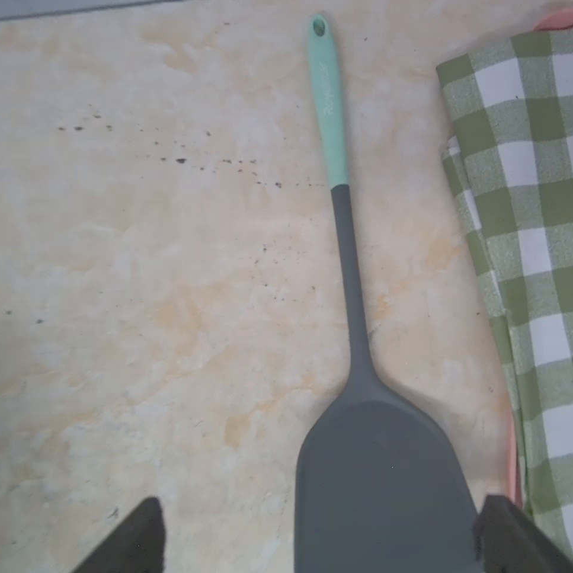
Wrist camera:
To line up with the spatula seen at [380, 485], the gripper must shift right.
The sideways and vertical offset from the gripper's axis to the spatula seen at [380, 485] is 0.028 m to the right and 0.103 m down.
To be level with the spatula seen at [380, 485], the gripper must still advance 0.085 m.
